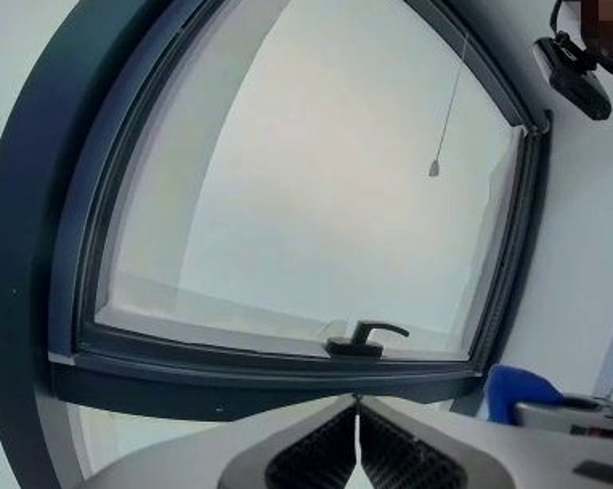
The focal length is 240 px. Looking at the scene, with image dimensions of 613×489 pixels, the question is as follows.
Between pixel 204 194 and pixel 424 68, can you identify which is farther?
pixel 424 68

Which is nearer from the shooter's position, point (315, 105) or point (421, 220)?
point (315, 105)

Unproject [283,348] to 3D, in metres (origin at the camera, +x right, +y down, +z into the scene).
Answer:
(-0.038, 0.152, 0.340)

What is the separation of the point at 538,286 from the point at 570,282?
0.283ft

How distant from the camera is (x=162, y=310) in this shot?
1.013 ft

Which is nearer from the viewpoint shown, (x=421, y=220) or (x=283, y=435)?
(x=283, y=435)

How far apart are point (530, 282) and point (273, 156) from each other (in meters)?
0.688

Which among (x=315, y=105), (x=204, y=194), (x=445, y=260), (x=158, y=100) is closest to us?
(x=158, y=100)

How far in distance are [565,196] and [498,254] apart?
0.879 feet

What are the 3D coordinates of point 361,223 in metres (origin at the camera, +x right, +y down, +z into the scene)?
(0.093, -0.037, 0.407)

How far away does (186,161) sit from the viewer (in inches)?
12.12

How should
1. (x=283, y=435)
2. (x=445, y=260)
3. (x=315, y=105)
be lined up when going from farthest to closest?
(x=445, y=260) → (x=315, y=105) → (x=283, y=435)

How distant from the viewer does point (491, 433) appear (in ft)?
0.159

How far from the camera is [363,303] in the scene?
16.69 inches

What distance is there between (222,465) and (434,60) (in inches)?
27.00

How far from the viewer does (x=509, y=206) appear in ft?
1.757

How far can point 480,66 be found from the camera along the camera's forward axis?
436 mm

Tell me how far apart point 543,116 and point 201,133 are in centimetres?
87.8

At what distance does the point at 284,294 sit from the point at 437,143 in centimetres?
43.5

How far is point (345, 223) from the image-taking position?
0.396m

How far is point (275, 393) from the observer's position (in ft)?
0.975

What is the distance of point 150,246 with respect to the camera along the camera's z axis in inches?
11.79

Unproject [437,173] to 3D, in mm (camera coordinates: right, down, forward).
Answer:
(206, -120, 351)
